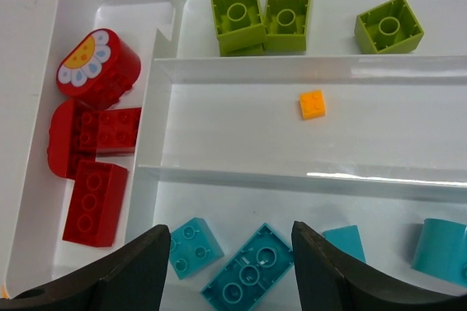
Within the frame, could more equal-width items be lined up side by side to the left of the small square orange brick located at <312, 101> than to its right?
yes
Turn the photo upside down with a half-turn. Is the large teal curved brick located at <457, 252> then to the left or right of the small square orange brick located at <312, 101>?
left
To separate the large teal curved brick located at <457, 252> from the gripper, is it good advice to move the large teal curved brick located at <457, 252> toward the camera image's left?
no
